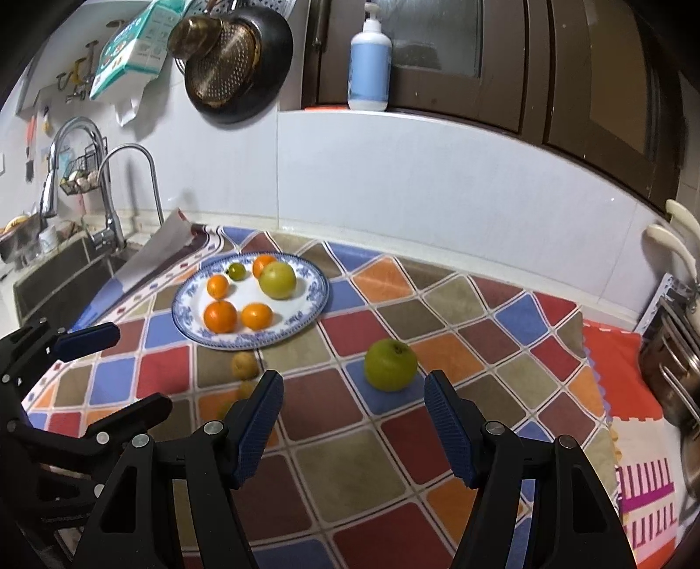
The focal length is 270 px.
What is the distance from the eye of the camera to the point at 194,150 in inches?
15.70

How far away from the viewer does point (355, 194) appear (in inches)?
14.80

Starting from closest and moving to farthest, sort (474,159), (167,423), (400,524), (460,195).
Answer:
(400,524) < (167,423) < (474,159) < (460,195)

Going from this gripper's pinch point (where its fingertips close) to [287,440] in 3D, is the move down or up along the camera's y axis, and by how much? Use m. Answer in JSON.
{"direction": "down", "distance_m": 0.079}

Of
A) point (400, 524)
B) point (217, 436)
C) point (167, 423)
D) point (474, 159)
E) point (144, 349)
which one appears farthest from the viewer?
point (474, 159)

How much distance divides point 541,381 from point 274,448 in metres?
0.30

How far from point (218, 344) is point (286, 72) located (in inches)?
15.23

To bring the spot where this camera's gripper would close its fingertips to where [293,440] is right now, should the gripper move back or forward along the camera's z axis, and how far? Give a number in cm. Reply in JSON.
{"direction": "forward", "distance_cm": 6.9}

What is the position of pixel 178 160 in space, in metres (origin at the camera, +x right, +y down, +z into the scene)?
(-0.365, -0.293, 0.419)

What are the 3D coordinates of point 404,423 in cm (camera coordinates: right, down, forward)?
(4.4, 10.8, 21.9)

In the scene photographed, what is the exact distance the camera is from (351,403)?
233 millimetres

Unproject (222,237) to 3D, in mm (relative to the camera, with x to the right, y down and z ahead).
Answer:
(-248, -119, 456)

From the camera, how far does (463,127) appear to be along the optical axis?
276mm

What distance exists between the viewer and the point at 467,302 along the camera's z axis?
0.36 meters

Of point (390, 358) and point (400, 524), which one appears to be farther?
point (390, 358)

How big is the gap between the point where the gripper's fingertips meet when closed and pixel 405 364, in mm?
107

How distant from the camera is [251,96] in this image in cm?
29.3

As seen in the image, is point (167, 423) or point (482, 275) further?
point (482, 275)

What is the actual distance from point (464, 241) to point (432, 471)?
307 mm

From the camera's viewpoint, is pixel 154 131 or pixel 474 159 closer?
pixel 474 159

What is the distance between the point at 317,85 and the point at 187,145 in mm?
279

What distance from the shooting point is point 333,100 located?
1.167 feet

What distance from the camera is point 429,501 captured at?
0.520ft

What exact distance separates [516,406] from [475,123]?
0.39 metres

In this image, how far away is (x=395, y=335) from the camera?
1.022 feet

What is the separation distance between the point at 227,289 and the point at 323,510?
0.29 m

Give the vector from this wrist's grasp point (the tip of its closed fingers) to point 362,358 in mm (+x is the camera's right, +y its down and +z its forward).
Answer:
(8, 24, 151)
